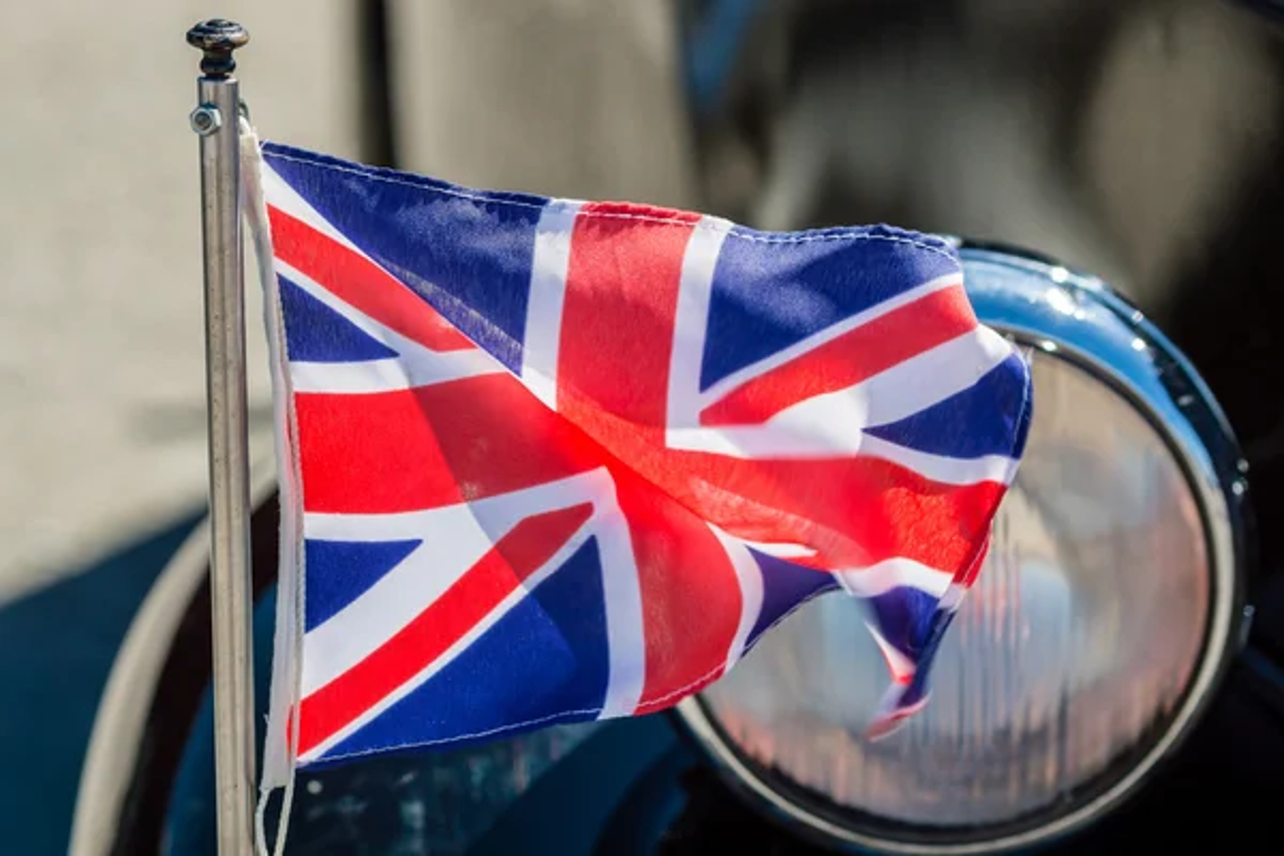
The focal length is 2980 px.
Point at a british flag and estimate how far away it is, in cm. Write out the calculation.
Position in the image: (600, 452)
Opposite edges: (285, 471), (1023, 420)
Apparent size = sqrt((1023 - 285)**2 + (471 - 420)**2) = 740 px
True size ~ 24.5 cm
Depth = focal length * true size / apparent size = 2980 * 24.5 / 740 = 98.7 cm
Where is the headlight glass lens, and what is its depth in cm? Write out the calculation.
Position in the image: (1009, 647)
Opposite edges: (807, 801), (1193, 497)
Apparent size = sqrt((1193 - 807)**2 + (801 - 497)**2) = 491 px
True size ~ 17.2 cm
Depth = focal length * true size / apparent size = 2980 * 17.2 / 491 = 104.4 cm
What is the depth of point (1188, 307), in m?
1.126
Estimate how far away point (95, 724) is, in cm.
106.8
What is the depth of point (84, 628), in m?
1.083
